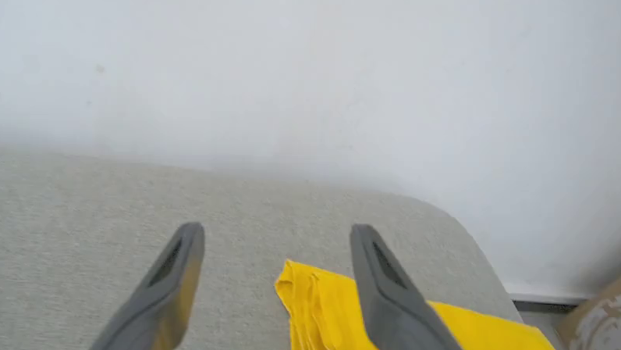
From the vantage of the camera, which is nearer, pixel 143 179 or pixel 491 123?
pixel 143 179

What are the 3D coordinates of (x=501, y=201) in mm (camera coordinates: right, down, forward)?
(297, 43, 628)

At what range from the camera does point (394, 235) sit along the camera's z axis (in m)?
0.401

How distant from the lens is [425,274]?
0.363 metres

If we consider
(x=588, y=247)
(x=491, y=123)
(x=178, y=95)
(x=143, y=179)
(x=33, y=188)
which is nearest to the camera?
(x=33, y=188)

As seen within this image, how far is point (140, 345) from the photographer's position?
0.066 metres

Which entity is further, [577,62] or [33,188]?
[577,62]

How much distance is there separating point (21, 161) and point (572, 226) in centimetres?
80.7

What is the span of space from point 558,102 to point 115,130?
0.566 metres

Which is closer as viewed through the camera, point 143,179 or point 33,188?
point 33,188

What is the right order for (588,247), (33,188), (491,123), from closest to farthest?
(33,188)
(491,123)
(588,247)

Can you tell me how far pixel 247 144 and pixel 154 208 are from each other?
199 mm

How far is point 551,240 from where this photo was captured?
70.8 centimetres

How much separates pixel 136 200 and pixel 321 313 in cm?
19.4

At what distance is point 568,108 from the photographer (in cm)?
52.1

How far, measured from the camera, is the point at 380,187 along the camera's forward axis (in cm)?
58.9

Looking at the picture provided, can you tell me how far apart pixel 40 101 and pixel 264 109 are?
0.892 feet

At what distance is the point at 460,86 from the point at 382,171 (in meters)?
0.153

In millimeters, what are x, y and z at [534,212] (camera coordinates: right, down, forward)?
(363, 62, 654)

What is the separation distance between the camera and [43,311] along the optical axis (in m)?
0.230

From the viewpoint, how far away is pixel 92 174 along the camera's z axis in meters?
0.350

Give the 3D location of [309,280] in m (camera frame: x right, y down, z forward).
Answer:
(-0.001, 0.081, 0.294)

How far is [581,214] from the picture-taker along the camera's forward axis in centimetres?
66.7
